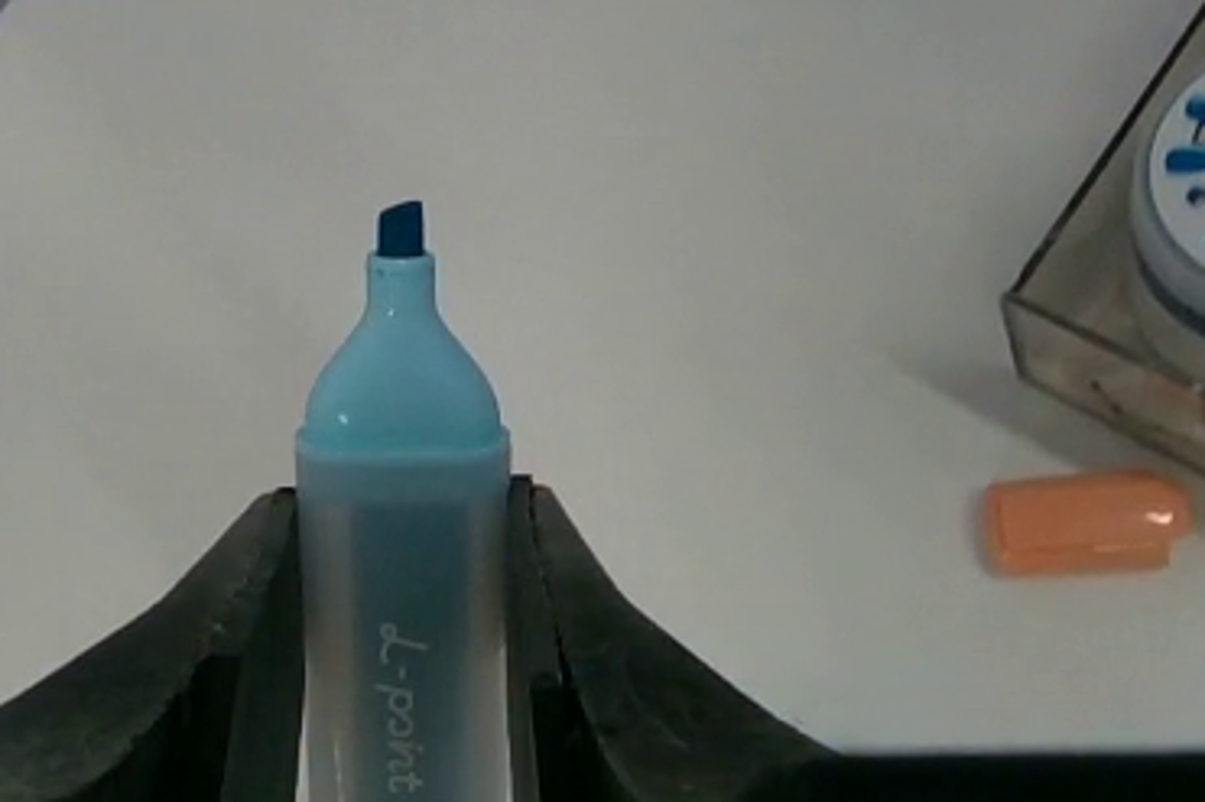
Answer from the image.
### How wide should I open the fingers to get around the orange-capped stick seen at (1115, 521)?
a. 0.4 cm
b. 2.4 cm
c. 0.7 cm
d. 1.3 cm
b

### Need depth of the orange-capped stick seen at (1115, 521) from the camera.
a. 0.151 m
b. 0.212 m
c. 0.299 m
c

